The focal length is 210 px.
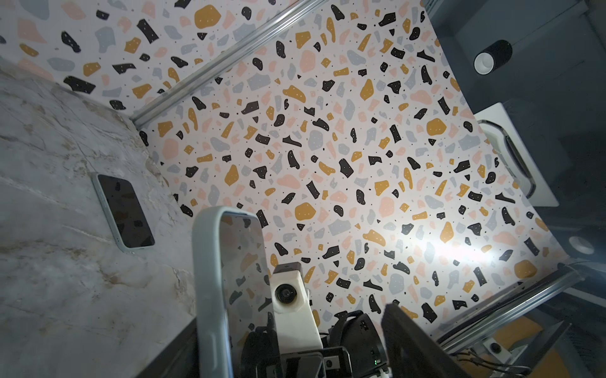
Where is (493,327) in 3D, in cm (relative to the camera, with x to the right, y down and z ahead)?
(57.1, 34.9, 61.9)

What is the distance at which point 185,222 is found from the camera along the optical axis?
585mm

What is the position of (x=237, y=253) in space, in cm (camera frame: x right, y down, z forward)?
(-2.8, 2.3, 9.5)

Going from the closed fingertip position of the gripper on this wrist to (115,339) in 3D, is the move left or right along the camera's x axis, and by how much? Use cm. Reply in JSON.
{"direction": "left", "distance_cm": 25.1}

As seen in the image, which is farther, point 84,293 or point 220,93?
point 220,93

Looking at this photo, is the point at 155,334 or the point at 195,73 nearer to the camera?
the point at 155,334

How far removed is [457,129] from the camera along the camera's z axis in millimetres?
694

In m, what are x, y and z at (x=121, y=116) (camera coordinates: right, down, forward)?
(-0.476, -0.209, 0.571)

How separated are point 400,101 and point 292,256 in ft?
1.908

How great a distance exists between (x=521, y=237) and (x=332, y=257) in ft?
1.978

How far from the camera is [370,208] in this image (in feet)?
2.250

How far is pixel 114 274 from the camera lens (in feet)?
1.098

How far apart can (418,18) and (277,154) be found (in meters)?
0.595

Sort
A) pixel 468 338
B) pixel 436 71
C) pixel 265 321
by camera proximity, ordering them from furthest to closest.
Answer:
pixel 436 71 > pixel 468 338 > pixel 265 321

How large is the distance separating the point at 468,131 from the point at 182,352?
899mm

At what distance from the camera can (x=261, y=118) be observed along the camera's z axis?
2.200 ft

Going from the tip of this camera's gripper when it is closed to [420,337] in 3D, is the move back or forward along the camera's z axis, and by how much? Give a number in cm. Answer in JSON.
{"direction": "back", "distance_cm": 2.2}

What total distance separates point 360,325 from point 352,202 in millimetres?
441

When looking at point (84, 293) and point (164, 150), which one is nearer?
point (84, 293)

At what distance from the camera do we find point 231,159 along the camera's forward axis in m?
0.672

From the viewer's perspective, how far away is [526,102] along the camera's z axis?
5.817 feet

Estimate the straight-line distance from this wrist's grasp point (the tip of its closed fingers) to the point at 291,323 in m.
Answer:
0.129

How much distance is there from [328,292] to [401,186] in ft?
1.306

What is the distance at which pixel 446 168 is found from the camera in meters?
0.692

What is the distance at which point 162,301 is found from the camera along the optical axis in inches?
15.40

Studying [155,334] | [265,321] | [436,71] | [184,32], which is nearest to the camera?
[265,321]

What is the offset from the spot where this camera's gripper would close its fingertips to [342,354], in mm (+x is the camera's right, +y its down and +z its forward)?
(43, 90, 112)
